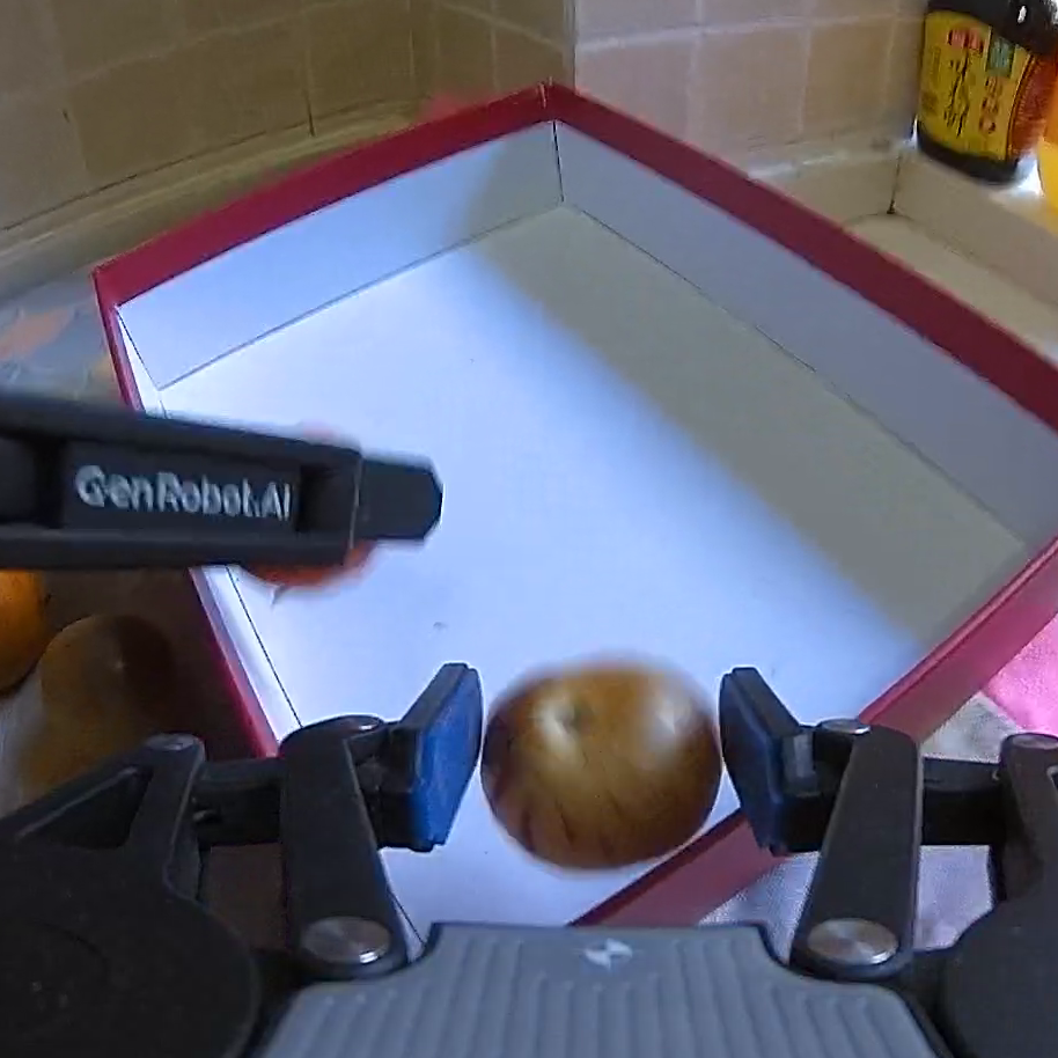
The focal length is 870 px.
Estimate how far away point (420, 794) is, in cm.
9.7
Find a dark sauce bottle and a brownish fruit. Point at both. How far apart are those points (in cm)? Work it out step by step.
Dark sauce bottle: pixel (989, 32), depth ≈ 41.9 cm
Brownish fruit: pixel (602, 759), depth ≈ 11.9 cm
Gap across the image ≈ 37.4 cm
Depth gap = 41.9 − 11.9 = 30.0 cm
Distance = √(gap across the image² + depth gap²) = √(37.4² + 30.0²) = 47.9 cm
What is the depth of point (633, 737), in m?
0.121
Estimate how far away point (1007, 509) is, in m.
0.258
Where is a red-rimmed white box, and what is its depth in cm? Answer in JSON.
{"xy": [712, 440], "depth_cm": 30.0}
